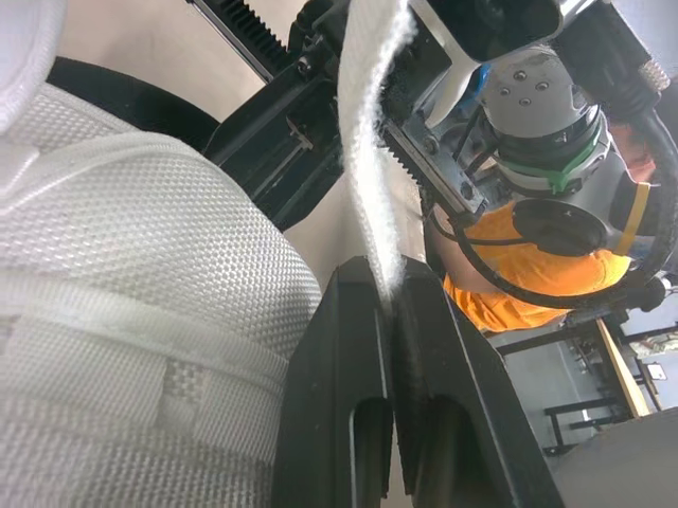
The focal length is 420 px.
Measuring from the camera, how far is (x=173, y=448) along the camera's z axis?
6.2cm

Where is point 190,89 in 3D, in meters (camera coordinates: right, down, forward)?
(-0.064, -0.070, 0.177)

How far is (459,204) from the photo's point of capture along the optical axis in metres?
0.119

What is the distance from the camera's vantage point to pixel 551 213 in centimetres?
25.6

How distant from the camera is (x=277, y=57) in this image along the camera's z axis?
13.0 centimetres

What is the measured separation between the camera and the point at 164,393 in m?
0.064

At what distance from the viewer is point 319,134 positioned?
116 mm

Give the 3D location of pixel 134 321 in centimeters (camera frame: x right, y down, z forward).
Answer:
(-3.2, 1.1, 6.5)

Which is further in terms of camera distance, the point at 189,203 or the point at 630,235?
the point at 630,235

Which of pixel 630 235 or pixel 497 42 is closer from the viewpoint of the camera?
pixel 497 42

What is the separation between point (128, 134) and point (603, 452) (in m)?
0.285

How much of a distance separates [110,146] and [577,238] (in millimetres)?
265

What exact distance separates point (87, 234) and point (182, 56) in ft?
0.476

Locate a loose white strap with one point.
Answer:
(367,128)

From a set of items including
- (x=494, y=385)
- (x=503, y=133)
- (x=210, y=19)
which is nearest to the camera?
(x=494, y=385)

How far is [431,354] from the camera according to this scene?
2.39 inches

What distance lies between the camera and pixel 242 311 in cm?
7.6

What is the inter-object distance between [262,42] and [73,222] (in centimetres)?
9.0
